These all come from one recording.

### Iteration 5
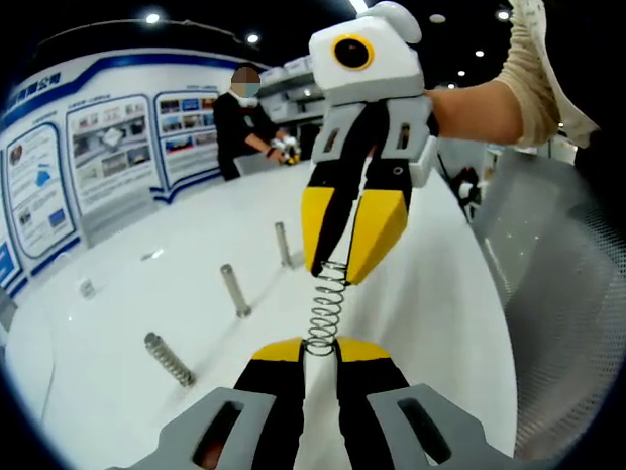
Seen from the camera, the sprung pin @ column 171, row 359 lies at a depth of 11.2 cm.
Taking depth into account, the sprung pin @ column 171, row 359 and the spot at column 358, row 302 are 17.5 cm apart.
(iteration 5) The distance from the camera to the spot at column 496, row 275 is 22.4 cm.

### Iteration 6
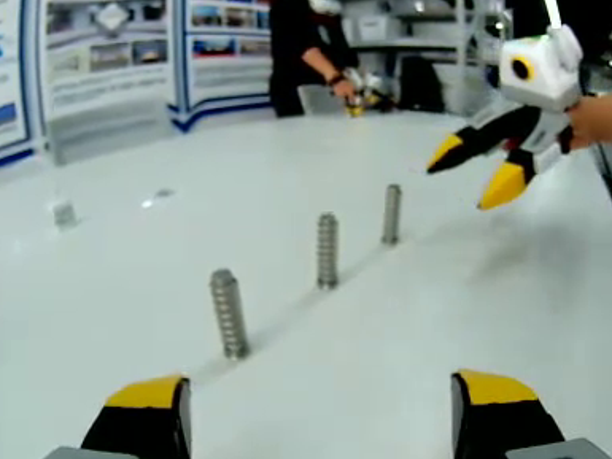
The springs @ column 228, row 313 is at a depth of 17.9 cm.
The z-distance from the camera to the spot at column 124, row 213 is 41.6 cm.
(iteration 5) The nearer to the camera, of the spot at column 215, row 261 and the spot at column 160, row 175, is the spot at column 215, row 261.
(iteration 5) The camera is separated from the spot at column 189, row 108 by 183.2 cm.
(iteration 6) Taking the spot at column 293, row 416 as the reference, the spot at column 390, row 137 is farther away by 72.6 cm.
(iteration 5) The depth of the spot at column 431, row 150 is 10.3 cm.
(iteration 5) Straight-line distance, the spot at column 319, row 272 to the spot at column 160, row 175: 231.0 cm.
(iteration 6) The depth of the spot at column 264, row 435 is 14.4 cm.
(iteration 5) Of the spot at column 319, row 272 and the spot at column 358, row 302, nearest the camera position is the spot at column 319, row 272.
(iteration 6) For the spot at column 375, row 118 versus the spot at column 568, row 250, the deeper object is the spot at column 375, row 118.
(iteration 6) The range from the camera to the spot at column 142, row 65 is 178.2 cm.
